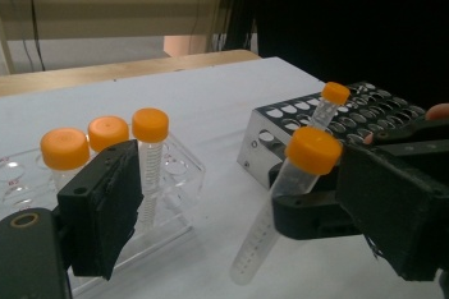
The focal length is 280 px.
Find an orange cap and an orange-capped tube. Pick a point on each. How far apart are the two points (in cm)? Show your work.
Orange cap: at (63, 143), depth ~ 13.0 cm
Orange-capped tube: at (108, 127), depth ~ 14.6 cm
Gap in the image plane ~ 1.8 cm
Depth gap = 14.6 - 13.0 = 1.6 cm
Straight-line distance = sqrt(gap in the image plane**2 + depth gap**2) = sqrt(1.8**2 + 1.6**2) = 2.4 cm
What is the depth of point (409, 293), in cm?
24.0
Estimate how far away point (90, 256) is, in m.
0.073
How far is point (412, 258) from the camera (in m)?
0.067
